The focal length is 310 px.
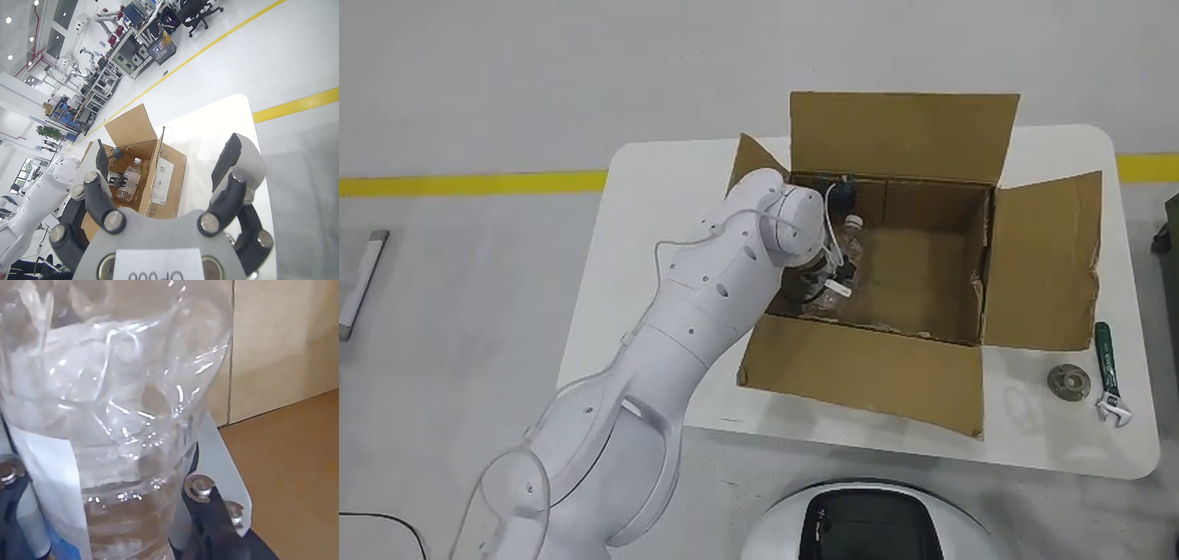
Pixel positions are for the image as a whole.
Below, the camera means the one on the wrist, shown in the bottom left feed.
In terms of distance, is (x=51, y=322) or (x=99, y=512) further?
(x=99, y=512)

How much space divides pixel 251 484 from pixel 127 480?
138 mm

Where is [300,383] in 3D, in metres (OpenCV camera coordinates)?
(0.096, -0.027, 0.248)

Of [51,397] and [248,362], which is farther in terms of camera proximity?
[248,362]

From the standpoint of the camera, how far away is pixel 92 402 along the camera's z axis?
0.237ft

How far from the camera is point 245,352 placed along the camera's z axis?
21.3 centimetres

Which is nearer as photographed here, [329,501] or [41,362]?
[41,362]

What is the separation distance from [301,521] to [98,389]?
0.158 m

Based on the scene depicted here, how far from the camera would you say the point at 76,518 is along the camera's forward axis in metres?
0.089

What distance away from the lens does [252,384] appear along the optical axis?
232mm

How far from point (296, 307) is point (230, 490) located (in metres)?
0.152

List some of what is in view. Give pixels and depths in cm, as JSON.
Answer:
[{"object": "bottle", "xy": [101, 359], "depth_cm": 6.8}]

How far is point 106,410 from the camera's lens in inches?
2.91

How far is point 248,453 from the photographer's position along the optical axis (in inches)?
8.84

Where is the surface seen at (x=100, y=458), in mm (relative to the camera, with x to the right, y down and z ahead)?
(-18, 10, 80)

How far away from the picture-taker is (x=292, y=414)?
249mm

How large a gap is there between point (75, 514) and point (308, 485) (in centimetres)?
16.0

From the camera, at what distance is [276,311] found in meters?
0.202
